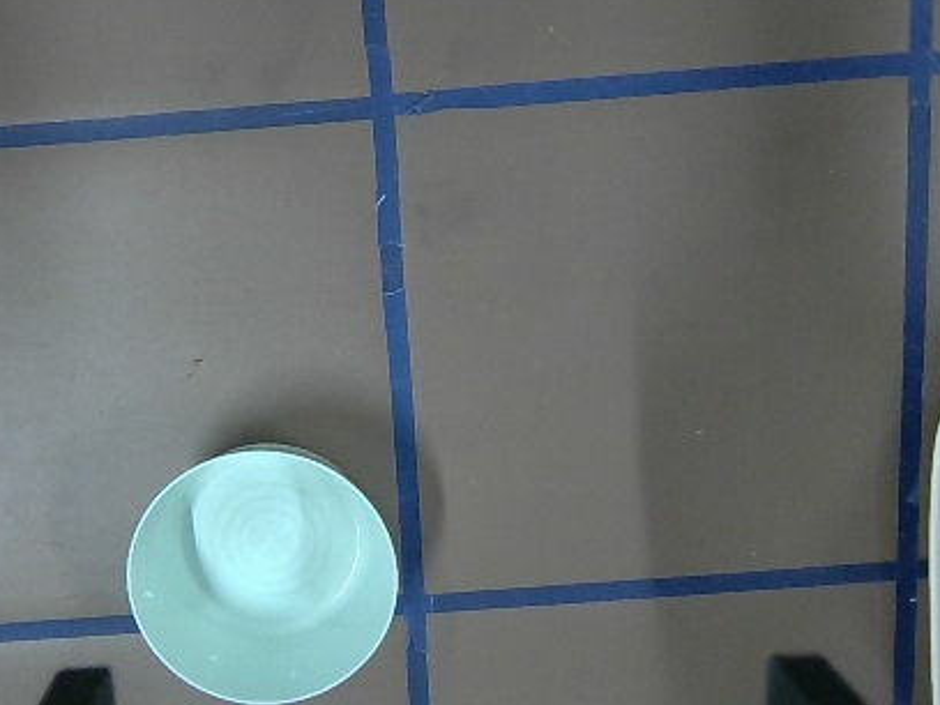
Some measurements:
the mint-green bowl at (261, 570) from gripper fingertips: 0.360 m
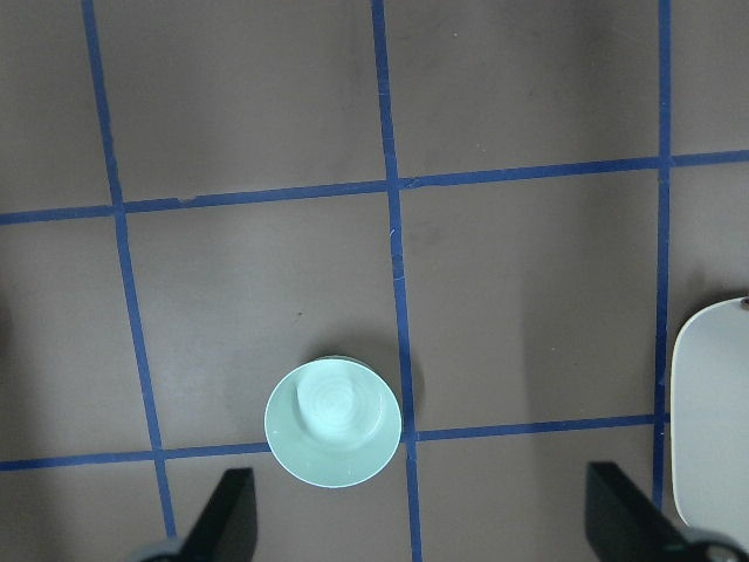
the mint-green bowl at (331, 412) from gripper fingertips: 0.359 m
